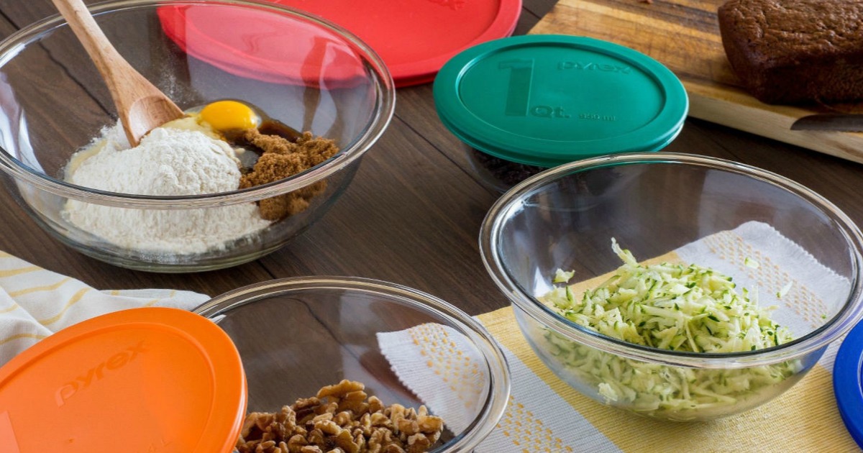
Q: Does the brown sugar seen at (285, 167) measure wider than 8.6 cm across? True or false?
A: false
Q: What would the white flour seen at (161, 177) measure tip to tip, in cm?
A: 11.9 cm
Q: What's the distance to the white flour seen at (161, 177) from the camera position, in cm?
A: 77.1 cm
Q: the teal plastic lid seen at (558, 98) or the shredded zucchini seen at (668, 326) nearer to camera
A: the shredded zucchini
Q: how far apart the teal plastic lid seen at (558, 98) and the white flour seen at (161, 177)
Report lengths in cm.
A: 26.5 cm
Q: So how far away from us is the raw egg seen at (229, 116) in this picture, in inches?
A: 34.2 in
